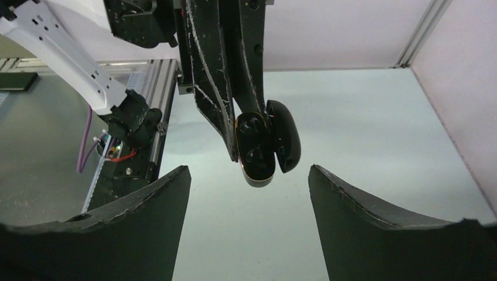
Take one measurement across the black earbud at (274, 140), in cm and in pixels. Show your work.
Physical size ≈ 4.0 cm
Endpoints: (238, 152), (297, 133)
Size in the image = √((297 − 238)² + (152 − 133)²) = 62 px
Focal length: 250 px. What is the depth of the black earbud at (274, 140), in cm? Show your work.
Distance from the camera = focal length × physical size ÷ size in the image = 250 × 4.0 ÷ 62 = 16.1 cm
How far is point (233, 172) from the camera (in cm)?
57.3
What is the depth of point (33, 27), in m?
0.373
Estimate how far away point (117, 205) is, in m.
0.086
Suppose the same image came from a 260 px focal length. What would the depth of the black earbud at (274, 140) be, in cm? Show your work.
Distance from the camera = focal length × physical size ÷ size in the image = 260 × 4.0 ÷ 62 = 16.8 cm
